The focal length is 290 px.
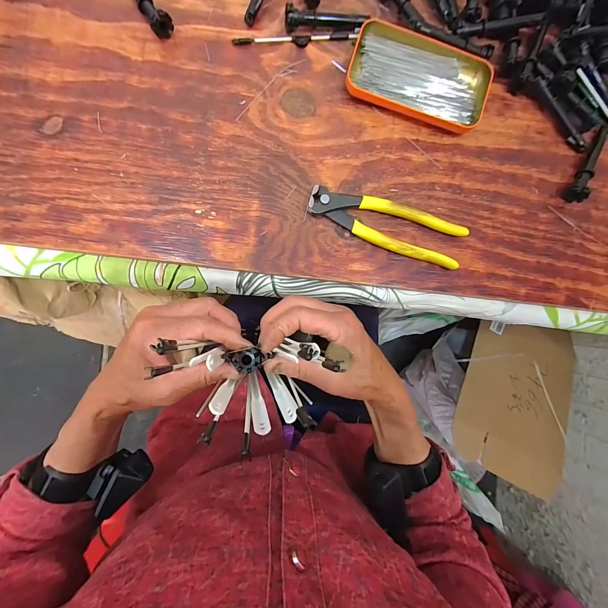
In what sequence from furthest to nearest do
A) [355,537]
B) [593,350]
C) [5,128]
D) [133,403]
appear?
1. [593,350]
2. [5,128]
3. [133,403]
4. [355,537]

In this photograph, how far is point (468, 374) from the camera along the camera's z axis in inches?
28.65

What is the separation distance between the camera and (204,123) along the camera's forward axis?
294mm

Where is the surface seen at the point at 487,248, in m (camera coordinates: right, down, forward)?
(0.199, -0.061, 0.315)

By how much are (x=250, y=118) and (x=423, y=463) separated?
1.332 ft

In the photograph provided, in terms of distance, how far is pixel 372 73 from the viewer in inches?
12.00

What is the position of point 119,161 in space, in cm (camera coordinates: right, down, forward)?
(-18.1, -14.1, 28.4)

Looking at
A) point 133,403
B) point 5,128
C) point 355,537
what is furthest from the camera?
point 5,128

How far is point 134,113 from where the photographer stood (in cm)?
28.8

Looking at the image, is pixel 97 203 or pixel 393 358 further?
pixel 393 358

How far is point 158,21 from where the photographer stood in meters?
0.278

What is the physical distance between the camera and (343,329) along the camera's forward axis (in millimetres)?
246

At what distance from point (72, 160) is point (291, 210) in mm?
218

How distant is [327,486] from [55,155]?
41.1 cm

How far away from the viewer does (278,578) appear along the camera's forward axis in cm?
17.4

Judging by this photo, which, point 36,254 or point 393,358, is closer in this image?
point 36,254

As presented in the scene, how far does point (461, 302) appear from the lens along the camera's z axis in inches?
12.95

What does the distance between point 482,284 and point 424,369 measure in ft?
2.210

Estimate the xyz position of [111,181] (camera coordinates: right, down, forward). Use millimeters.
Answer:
(-189, -120, 283)

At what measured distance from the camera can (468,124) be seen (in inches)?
12.10

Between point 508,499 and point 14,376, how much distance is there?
1.910m

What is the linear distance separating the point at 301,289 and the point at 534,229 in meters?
0.268

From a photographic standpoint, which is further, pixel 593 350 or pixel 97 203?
pixel 593 350
